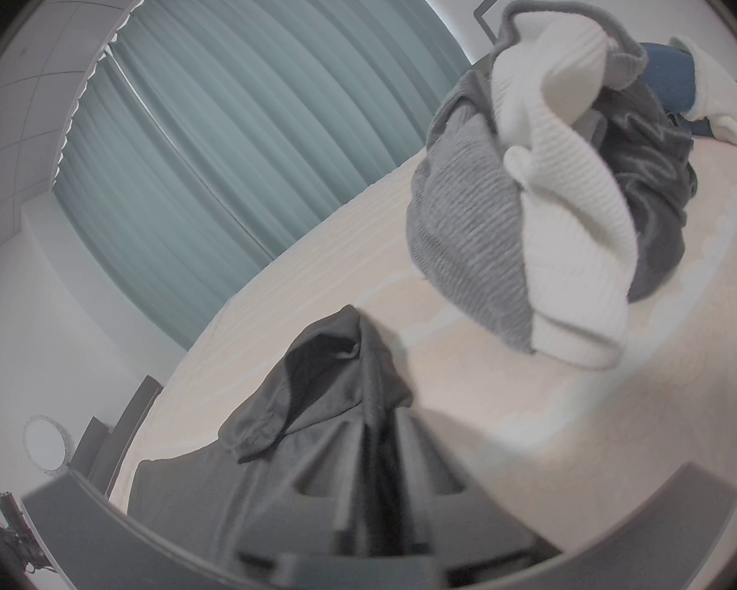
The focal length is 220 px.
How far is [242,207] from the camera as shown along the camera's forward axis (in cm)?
125.4

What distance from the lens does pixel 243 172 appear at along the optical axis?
114.2 centimetres

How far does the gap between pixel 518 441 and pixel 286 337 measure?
248 millimetres

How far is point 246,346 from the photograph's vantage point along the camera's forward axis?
1.122 ft

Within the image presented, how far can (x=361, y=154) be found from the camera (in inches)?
45.03

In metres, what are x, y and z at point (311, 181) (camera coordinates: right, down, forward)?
(-0.336, -0.662, 1.205)

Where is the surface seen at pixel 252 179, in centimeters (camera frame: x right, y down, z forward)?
(-70.2, -69.4, 116.9)

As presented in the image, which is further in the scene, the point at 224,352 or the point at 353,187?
the point at 353,187

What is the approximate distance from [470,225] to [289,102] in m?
1.43

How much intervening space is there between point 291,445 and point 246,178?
1488mm

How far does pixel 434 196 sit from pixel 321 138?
1315 mm

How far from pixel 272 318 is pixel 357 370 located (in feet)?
0.91

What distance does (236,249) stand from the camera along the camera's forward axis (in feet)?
4.61

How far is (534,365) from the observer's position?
0.07 meters

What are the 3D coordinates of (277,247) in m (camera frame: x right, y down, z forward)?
(-0.603, -0.312, 1.412)

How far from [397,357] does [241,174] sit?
4.921ft

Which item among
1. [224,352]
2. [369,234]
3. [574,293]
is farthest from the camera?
[224,352]

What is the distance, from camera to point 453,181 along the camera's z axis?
0.09 meters

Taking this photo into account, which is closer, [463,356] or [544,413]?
[544,413]

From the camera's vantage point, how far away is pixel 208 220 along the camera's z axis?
1.28 m

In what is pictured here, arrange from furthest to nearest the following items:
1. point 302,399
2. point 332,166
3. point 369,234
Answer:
1. point 332,166
2. point 369,234
3. point 302,399

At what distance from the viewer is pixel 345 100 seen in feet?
3.21

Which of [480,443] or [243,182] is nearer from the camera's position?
[480,443]
